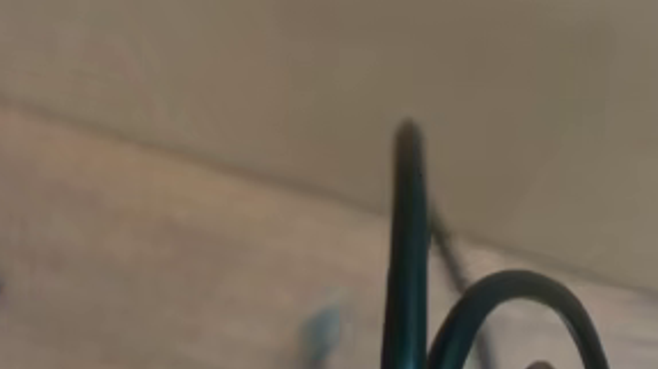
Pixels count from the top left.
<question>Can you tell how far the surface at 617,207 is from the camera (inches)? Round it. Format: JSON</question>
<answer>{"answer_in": 16}</answer>
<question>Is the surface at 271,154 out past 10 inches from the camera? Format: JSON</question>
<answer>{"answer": true}</answer>
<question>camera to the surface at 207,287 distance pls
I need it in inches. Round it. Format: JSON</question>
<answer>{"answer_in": 18}</answer>
